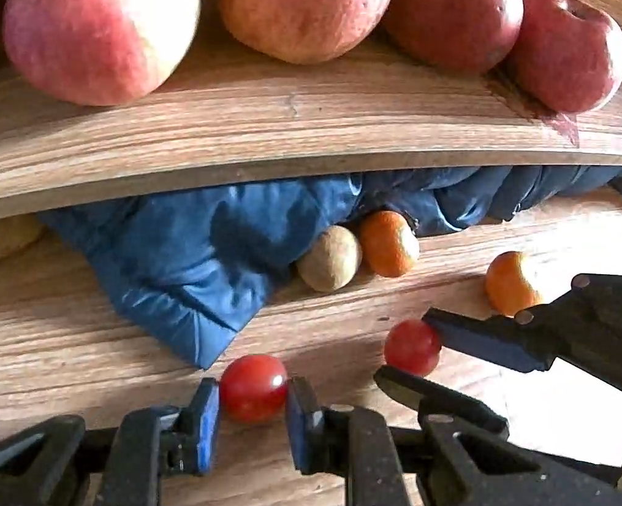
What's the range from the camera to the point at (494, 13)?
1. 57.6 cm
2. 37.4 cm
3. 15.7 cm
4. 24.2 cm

3. 15.7 cm

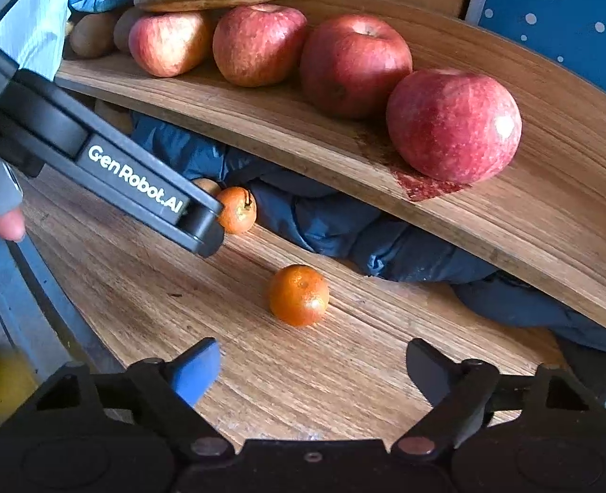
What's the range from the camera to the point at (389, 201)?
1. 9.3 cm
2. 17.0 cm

2. 17.0 cm

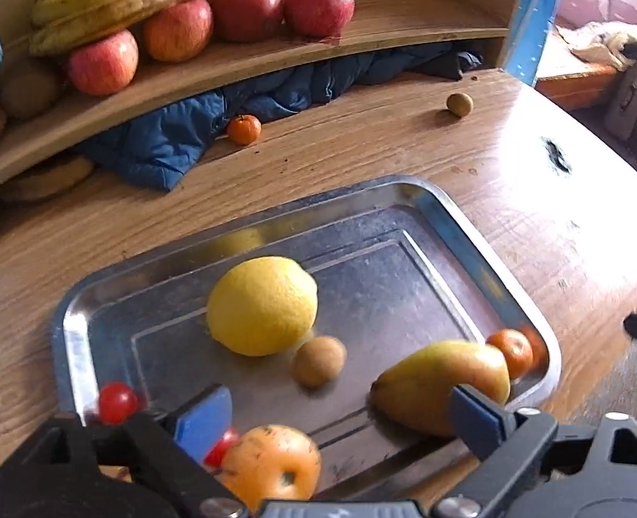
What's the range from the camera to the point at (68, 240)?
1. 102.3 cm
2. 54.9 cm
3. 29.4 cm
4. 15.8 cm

3. 29.4 cm

